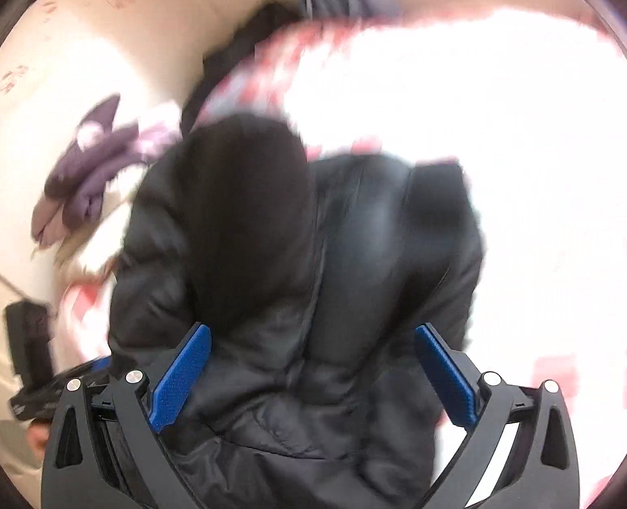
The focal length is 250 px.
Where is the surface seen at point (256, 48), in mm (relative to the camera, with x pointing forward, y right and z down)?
(491, -150, -557)

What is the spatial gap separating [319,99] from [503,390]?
0.500 meters

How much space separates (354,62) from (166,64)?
2.346ft

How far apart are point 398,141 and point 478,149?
0.104 metres

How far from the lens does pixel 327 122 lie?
0.383 metres

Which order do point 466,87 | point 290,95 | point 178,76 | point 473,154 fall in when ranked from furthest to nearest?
point 178,76 → point 290,95 → point 466,87 → point 473,154

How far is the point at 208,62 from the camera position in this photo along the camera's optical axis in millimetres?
480

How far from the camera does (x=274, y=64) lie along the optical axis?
1.554 ft

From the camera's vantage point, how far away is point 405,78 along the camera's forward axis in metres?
0.328

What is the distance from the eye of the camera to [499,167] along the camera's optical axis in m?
0.179

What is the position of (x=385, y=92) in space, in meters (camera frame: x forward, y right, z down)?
(0.336, 0.119, -0.266)

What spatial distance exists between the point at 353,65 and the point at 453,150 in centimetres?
32.5

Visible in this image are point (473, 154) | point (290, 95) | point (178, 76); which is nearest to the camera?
point (473, 154)

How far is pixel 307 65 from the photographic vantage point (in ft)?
1.484

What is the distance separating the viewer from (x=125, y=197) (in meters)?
0.309

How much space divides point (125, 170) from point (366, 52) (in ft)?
1.671

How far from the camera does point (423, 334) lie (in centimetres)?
10.0

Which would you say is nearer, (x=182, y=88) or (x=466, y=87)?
(x=466, y=87)

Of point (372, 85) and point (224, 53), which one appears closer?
point (372, 85)

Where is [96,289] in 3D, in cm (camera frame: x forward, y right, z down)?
(28.2, -34.4, 5.5)

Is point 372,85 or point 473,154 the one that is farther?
point 372,85

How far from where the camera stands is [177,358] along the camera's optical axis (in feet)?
0.252

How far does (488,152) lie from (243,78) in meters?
0.586
